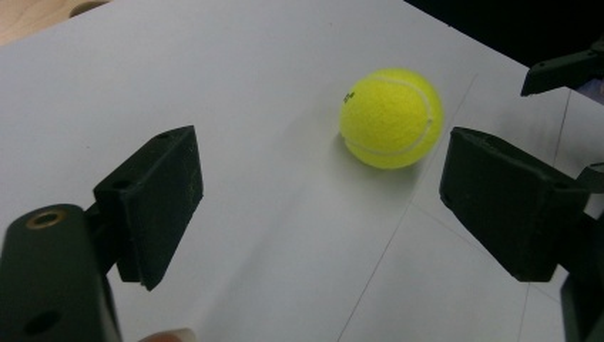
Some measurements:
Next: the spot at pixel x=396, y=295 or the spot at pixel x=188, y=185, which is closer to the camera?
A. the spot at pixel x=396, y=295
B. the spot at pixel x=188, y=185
B

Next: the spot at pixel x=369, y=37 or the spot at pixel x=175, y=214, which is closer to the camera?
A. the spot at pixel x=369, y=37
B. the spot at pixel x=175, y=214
B

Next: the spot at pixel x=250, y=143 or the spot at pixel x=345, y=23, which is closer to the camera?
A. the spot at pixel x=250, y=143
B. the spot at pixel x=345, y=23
A

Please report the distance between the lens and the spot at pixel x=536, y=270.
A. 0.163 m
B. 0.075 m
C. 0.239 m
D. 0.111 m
B

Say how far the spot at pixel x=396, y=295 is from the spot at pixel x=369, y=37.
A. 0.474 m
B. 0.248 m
B

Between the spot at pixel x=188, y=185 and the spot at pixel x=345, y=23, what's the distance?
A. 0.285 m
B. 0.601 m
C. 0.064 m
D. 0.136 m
A

